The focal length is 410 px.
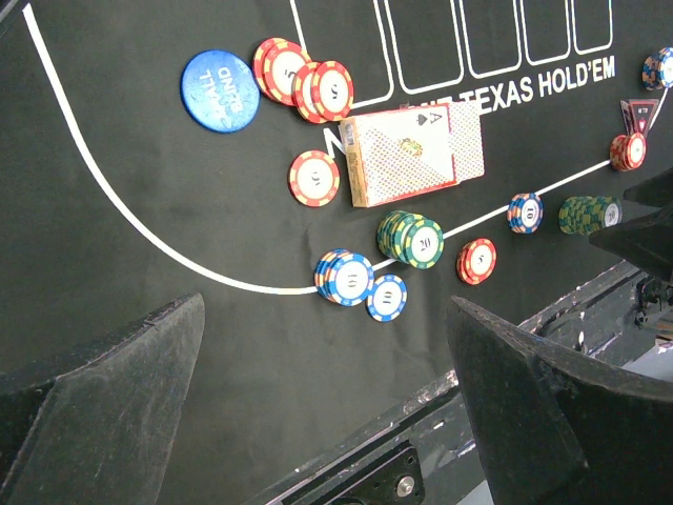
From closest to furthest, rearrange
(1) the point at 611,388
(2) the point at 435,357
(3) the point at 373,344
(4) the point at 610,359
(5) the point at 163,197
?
1. (1) the point at 611,388
2. (5) the point at 163,197
3. (3) the point at 373,344
4. (2) the point at 435,357
5. (4) the point at 610,359

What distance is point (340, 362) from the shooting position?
33.5 centimetres

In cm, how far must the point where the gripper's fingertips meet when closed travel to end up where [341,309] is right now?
18.0

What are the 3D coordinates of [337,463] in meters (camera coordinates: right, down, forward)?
(0.007, 0.177, 0.350)

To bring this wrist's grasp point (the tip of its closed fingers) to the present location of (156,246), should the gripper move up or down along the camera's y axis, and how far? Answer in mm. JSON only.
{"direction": "up", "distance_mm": 24}

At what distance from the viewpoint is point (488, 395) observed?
111 mm

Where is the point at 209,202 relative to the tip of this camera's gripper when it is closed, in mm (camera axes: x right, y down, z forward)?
(-75, -53, 117)

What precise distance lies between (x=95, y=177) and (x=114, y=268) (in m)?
0.054

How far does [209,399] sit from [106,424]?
0.210 metres

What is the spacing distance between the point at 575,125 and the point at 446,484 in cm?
40.6

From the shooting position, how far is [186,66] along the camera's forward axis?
247mm

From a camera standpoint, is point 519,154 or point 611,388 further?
point 519,154

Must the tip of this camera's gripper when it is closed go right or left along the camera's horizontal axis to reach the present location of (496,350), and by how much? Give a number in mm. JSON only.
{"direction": "right", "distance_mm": 45}

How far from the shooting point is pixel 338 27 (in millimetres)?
293

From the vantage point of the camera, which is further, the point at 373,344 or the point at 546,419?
the point at 373,344

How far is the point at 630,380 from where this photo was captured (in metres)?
0.077

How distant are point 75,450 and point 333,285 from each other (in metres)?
0.235

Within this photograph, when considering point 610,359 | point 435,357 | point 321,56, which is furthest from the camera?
point 610,359

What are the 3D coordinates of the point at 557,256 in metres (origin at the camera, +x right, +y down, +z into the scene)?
(0.258, 0.000, 0.460)

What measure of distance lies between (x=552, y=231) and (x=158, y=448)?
453 millimetres

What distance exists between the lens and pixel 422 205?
0.353 meters

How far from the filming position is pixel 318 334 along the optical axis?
1.051ft

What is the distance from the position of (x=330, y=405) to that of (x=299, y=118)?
0.225 metres

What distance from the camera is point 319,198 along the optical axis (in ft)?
0.985

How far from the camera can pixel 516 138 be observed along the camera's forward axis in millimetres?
400

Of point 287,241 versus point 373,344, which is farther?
point 373,344

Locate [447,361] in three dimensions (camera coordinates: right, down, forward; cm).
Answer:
(11.4, 10.2, 39.6)
